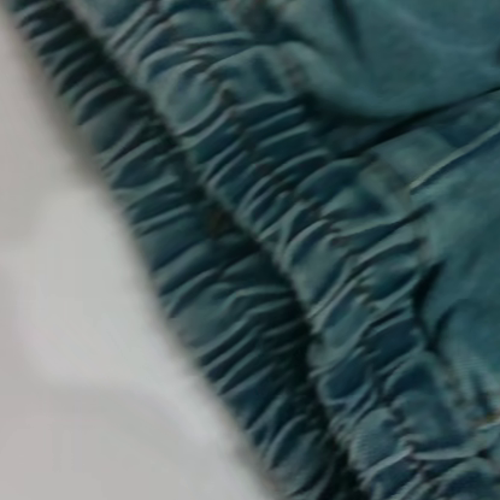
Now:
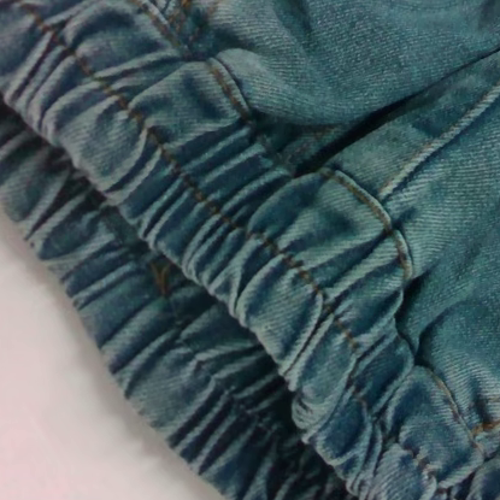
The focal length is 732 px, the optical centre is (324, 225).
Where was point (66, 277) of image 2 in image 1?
[133, 206]
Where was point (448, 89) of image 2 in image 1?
[468, 111]
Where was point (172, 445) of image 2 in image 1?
[202, 364]
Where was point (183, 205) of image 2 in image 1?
[241, 162]
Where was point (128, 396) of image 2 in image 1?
[173, 316]
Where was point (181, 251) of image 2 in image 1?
[237, 200]
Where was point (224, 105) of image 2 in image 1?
[284, 84]
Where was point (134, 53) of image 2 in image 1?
[216, 30]
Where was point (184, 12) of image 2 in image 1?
[259, 6]
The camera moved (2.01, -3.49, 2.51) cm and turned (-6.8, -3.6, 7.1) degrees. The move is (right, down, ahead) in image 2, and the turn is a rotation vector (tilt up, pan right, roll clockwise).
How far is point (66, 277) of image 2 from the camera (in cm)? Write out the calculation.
In image 1: (133, 206)
Lens distortion: small
Corrected for the turn = (133, 206) rotated by (6.8, 3.6, -7.1) degrees = (174, 140)
Shift in y = 140 - 277 = -137 px
Pixels from centre = 140 - 225 = -85 px
Depth = (focal length · move down - pixels from centre · move ahead) / shift = (732 · (-3.49) - (-85) · 2.51) / (-137) = (-2554.68 - (-213.35)) / (-137) = -2341.33 / (-137) = 17.1 cm
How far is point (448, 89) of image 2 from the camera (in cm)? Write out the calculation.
In image 1: (468, 111)
Lens distortion: small
Corrected for the turn = (468, 111) rotated by (6.8, 3.6, -7.1) degrees = (500, -3)
Shift in y = -3 - 89 = -92 px
Pixels from centre = -3 - 225 = -228 px
Depth = (focal length · move down - pixels from centre · move ahead) / shift = (732 · (-3.49) - (-228) · 2.51) / (-92) = (-2554.68 - (-572.28)) / (-92) = -1982.4 / (-92) = 21.5 cm
